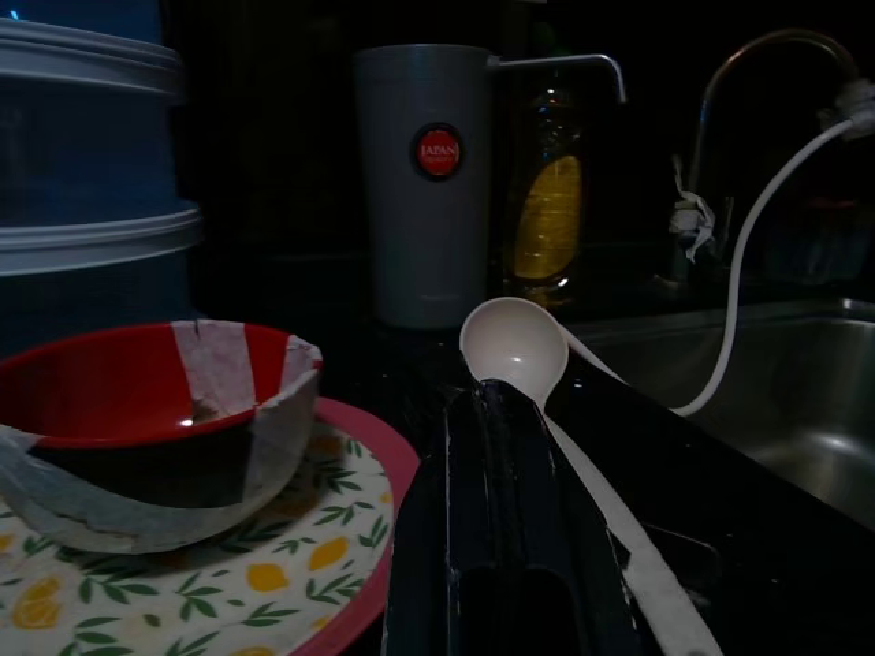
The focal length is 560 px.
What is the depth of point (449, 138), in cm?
45.0
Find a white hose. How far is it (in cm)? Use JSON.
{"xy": [840, 129], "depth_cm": 57.6}
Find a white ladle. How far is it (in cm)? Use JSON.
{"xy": [512, 342], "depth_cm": 37.4}
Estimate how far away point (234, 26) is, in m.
0.493
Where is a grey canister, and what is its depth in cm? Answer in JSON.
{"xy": [420, 94], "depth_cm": 43.8}
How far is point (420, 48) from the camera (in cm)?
42.7
